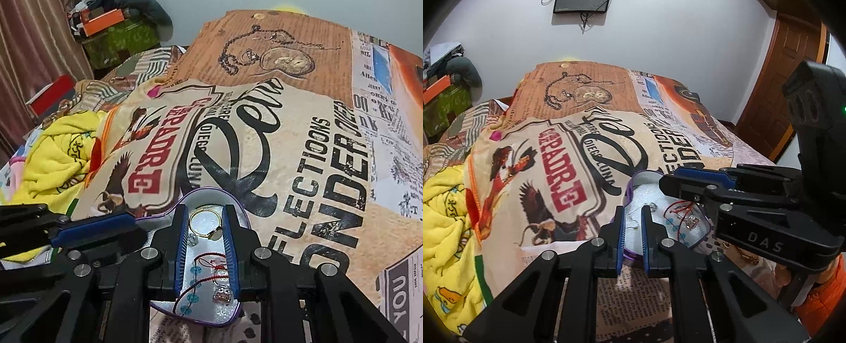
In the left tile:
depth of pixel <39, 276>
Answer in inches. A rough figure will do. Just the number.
3
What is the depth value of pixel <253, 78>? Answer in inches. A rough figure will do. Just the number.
16
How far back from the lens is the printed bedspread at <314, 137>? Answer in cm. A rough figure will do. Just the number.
20
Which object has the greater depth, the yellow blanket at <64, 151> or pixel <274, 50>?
pixel <274, 50>
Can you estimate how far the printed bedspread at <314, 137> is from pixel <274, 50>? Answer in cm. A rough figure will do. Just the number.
37
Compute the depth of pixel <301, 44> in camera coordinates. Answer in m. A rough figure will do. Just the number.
0.46
